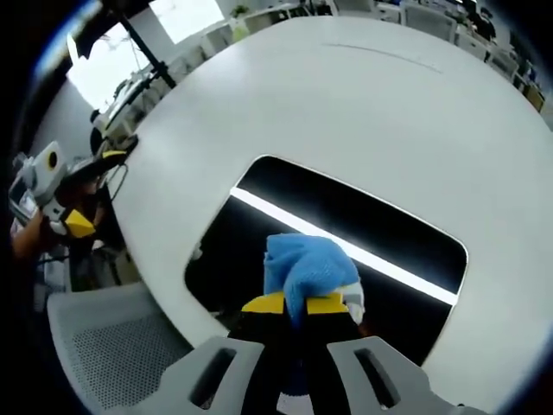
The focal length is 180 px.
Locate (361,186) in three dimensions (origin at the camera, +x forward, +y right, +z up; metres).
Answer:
(0.151, 0.066, 0.022)

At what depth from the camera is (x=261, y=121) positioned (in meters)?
0.216

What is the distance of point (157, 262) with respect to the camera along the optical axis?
17.8 centimetres

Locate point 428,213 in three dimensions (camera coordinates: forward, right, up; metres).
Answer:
(0.125, 0.124, -0.002)

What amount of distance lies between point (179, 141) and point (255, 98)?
0.484 ft

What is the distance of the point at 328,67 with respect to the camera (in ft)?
0.797

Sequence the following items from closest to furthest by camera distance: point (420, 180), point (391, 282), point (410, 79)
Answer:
point (391, 282) < point (420, 180) < point (410, 79)

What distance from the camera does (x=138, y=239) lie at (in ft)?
0.668

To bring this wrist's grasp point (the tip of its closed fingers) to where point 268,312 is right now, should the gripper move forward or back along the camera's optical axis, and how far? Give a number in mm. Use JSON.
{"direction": "back", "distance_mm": 49}

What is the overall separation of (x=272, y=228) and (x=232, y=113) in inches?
7.87

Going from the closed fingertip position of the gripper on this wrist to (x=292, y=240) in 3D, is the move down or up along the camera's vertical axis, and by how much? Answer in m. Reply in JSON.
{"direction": "up", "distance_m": 0.036}

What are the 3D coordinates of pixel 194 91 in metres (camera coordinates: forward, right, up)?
(0.349, -0.233, 0.307)

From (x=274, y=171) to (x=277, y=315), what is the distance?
0.432 ft

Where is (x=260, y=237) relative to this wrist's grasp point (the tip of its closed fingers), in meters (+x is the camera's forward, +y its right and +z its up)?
(0.026, -0.033, 0.033)

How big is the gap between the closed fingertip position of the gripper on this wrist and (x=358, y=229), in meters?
0.061

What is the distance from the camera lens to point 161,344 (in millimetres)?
127

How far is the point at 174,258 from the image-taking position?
0.173 metres

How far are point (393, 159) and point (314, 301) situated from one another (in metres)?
0.149

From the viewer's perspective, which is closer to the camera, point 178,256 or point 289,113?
point 178,256

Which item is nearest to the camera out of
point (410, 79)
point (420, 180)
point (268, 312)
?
point (268, 312)

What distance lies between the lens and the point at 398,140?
15.8 cm

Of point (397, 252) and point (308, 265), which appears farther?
point (397, 252)

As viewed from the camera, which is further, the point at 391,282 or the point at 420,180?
the point at 420,180

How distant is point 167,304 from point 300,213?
17.9 centimetres

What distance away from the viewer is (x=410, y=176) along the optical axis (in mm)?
141

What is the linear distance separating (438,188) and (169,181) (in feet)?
1.081

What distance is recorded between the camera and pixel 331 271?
0.094 meters
